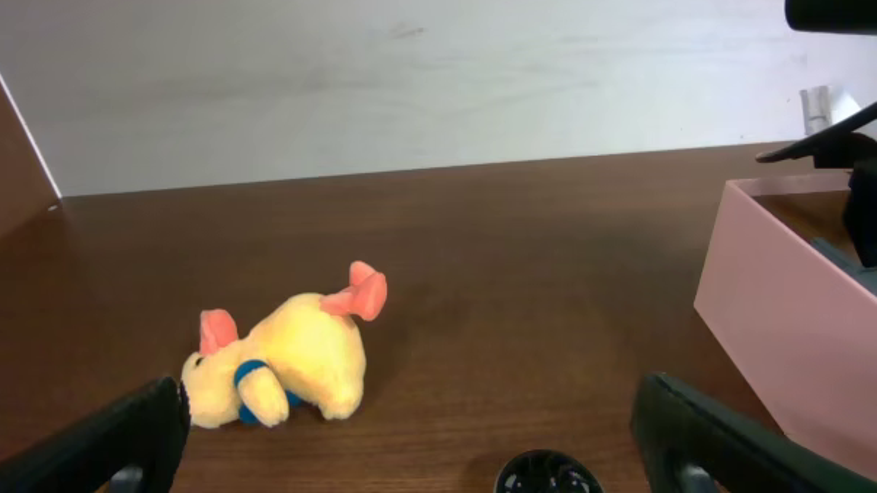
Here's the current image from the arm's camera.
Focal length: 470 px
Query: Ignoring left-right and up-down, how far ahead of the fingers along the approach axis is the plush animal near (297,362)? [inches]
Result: 5.8in
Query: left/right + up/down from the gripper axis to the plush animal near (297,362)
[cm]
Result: 6.9cm left; 12.2cm down
